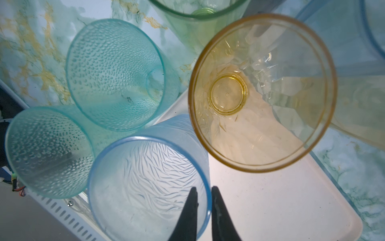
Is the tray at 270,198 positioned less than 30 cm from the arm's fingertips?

Yes.

